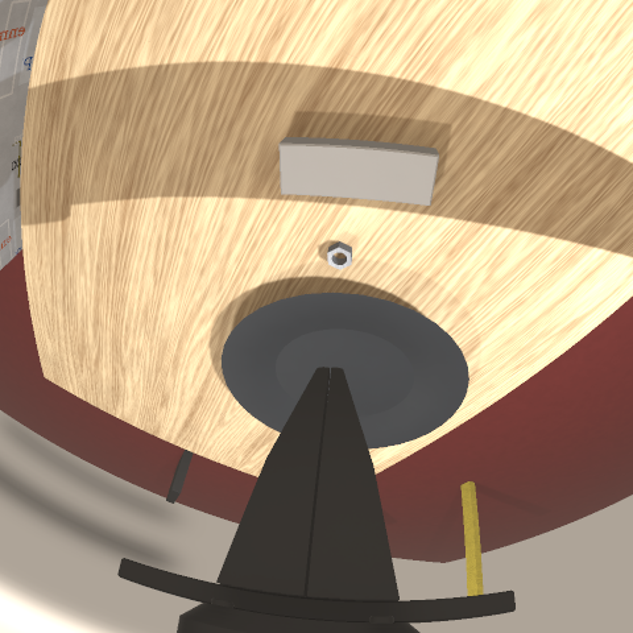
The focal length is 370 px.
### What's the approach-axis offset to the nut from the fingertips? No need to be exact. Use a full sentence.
The forward offset of the nut from the gripper's fingertips along the approach axis is 13 cm.

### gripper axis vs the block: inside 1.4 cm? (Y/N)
N

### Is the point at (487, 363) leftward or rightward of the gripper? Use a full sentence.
The point at (487, 363) lies to the gripper's right.

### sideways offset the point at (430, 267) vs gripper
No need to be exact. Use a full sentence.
Measured left/right from the fingertips, the point at (430, 267) sits 6 cm to the right.

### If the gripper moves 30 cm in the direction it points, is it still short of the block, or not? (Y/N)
N

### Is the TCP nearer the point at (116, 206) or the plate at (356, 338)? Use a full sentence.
Between the plate and the point at (116, 206), the end-of-arm tool is nearest to the plate.

